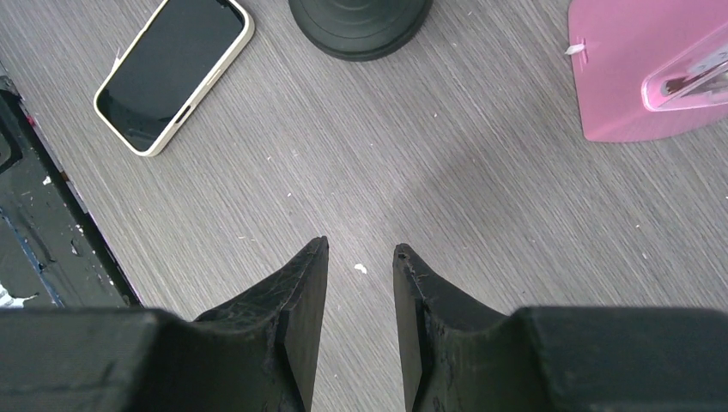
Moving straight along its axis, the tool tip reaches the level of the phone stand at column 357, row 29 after 8 in.
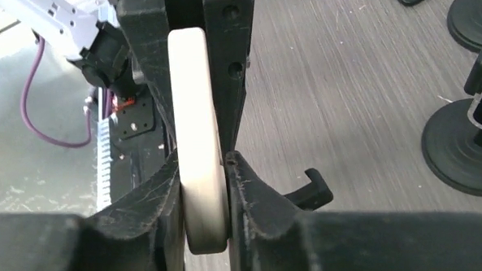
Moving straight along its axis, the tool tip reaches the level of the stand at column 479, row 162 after 5 in.
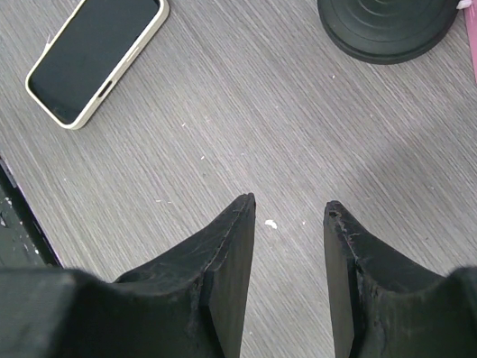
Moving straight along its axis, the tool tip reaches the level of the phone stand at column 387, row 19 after 8 in.
